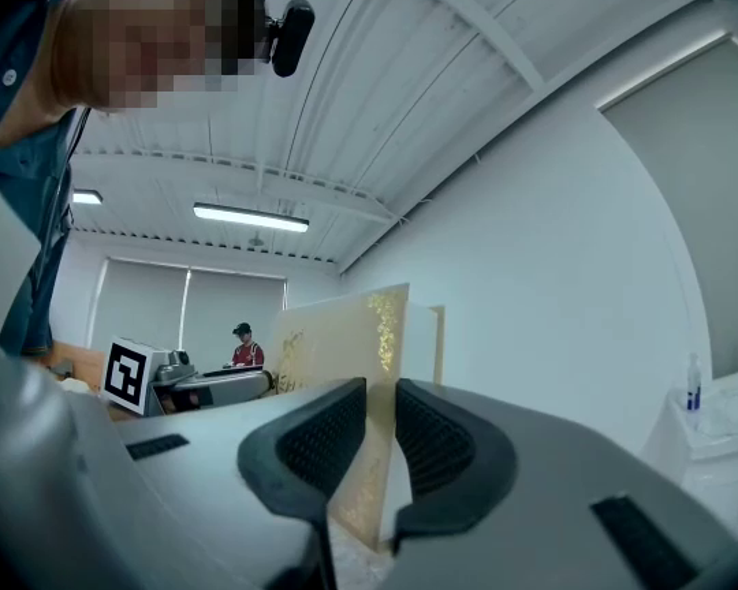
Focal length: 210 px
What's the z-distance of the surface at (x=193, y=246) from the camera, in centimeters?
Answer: Roughly 283 centimeters
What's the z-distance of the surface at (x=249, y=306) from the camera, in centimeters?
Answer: Roughly 330 centimeters
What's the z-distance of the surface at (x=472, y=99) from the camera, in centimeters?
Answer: Roughly 103 centimeters
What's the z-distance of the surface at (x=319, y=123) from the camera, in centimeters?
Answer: Roughly 128 centimeters
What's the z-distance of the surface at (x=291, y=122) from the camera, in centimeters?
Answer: Roughly 124 centimeters
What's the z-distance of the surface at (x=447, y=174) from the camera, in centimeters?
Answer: Roughly 160 centimeters
